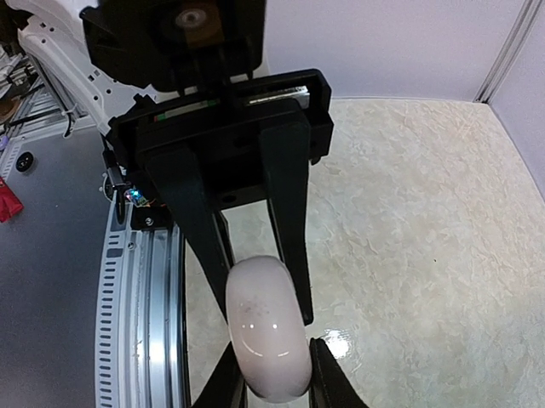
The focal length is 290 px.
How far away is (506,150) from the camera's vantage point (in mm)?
493

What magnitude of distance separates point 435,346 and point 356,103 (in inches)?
18.08

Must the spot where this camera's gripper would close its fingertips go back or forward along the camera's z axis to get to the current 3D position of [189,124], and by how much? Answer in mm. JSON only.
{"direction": "forward", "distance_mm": 18}

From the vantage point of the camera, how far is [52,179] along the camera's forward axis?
464mm

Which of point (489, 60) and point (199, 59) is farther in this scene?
point (489, 60)

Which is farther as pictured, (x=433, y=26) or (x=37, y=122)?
(x=37, y=122)

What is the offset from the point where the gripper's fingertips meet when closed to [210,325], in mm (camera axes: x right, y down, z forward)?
(-82, 105, 251)

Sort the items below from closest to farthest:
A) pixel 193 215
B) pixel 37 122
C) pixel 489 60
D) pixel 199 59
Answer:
pixel 199 59 < pixel 193 215 < pixel 489 60 < pixel 37 122

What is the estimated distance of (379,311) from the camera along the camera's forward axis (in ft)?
1.146

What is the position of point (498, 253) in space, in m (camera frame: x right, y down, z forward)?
(0.376, 0.086, 0.380)

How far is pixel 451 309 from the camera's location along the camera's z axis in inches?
13.49

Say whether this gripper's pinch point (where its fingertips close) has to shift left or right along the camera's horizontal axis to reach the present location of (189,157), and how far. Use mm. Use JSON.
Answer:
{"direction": "left", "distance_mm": 32}

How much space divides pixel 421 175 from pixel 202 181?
1.488 feet

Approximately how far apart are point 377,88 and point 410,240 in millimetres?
367

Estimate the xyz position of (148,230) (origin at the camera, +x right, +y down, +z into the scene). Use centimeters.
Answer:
(-18.8, 4.3, 41.0)

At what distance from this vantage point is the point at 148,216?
1.362 ft

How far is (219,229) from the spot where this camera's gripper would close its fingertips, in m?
0.052

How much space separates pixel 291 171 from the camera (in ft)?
0.351

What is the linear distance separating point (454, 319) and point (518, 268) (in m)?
0.171

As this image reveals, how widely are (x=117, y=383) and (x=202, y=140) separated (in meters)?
0.372

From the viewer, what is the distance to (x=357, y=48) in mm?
498

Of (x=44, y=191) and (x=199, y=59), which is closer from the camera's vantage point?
(x=199, y=59)

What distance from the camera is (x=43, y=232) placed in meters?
0.407

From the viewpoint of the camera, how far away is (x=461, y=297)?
35.0 cm

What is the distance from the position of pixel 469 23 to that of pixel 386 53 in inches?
8.23

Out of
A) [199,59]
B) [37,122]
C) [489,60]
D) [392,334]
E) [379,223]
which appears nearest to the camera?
[199,59]

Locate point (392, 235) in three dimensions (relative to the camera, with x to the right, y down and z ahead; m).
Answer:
(0.175, 0.049, 0.403)
